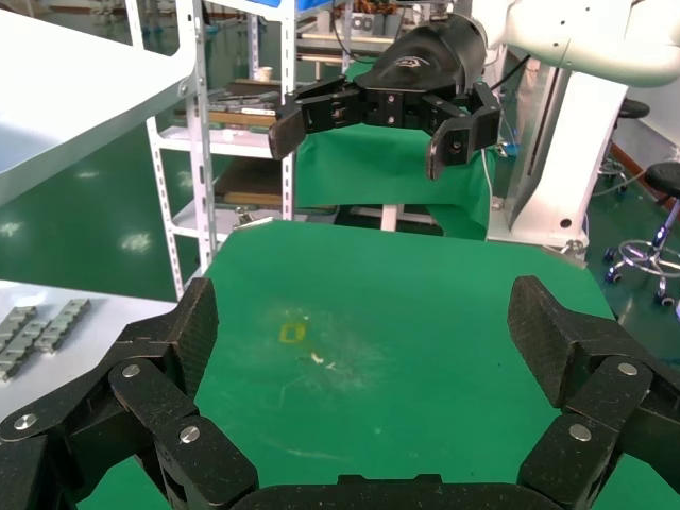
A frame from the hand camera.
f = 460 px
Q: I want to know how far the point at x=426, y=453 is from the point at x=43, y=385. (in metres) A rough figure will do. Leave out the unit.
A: 0.49
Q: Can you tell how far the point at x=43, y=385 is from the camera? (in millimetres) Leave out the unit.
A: 588
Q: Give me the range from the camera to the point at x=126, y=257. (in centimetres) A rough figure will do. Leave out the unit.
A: 202
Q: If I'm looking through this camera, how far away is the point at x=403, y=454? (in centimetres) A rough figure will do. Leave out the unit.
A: 44
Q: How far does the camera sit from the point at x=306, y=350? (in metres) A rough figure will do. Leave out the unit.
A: 0.54
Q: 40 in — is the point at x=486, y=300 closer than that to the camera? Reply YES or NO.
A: YES
